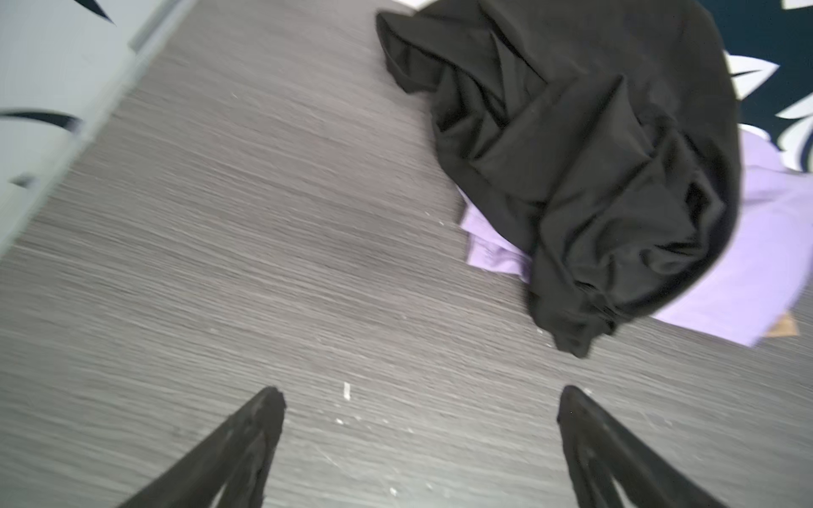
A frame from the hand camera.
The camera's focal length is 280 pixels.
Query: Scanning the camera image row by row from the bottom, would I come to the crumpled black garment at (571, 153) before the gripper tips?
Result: Nope
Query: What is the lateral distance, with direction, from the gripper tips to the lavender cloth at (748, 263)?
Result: 31.8 centimetres right
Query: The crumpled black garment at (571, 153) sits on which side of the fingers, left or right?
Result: Right
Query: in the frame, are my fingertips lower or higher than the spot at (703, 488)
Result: Higher
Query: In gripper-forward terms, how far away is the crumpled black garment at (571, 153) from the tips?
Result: 14.9 centimetres
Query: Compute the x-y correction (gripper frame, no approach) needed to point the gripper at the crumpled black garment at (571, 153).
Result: 11.6 centimetres right and 5.0 centimetres up
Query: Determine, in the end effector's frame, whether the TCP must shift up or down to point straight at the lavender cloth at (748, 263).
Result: Down
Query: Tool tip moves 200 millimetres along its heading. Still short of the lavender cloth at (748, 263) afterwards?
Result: Nope
